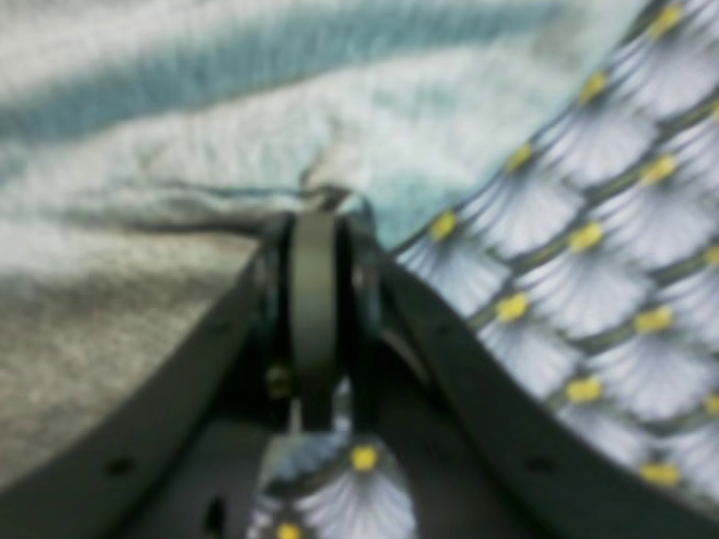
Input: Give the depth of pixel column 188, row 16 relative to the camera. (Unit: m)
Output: 0.131 m
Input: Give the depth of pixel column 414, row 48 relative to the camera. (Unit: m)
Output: 0.137 m
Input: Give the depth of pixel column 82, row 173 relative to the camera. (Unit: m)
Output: 0.129 m
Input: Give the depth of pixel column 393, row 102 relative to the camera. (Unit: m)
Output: 0.137 m
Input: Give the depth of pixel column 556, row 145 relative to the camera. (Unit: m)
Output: 0.142 m
